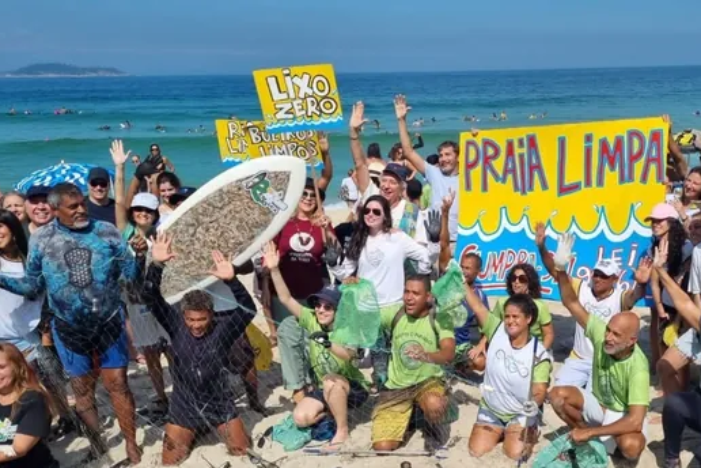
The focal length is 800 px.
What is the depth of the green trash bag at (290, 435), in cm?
596.1
